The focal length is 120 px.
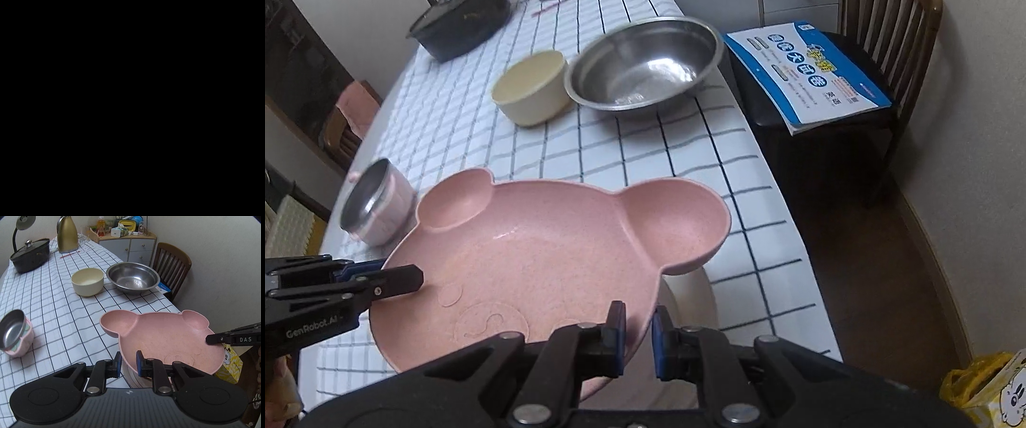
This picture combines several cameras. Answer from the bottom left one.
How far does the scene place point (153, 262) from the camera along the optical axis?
1.158 meters

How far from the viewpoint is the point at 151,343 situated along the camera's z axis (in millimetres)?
187

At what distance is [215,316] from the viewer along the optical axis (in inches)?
32.65

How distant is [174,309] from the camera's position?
1.306ft

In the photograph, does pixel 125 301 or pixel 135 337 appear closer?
pixel 135 337

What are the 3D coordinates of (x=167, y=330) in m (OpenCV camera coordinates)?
(0.066, 0.009, 0.210)

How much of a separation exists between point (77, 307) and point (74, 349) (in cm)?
13.8

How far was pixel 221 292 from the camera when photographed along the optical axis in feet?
2.318

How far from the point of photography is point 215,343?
0.184 m

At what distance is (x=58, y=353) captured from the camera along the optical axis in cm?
25.4

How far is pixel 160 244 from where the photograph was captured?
935mm

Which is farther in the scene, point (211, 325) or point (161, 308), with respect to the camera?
point (211, 325)

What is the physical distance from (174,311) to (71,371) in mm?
375

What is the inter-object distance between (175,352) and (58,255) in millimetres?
795

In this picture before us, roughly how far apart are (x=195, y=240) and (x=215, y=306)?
1.827ft

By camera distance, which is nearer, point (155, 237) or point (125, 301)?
point (125, 301)

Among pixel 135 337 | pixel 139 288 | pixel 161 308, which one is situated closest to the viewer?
pixel 135 337

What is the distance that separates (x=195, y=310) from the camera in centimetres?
99.4

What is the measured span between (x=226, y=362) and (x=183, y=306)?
2.193 feet

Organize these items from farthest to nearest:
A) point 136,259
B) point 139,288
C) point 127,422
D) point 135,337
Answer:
point 136,259, point 139,288, point 135,337, point 127,422

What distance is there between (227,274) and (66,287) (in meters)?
0.980

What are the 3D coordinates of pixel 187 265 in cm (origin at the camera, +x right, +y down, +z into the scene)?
(41.8, -43.6, 73.9)

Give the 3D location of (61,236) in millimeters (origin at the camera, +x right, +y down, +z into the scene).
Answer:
(-415, -533, 500)
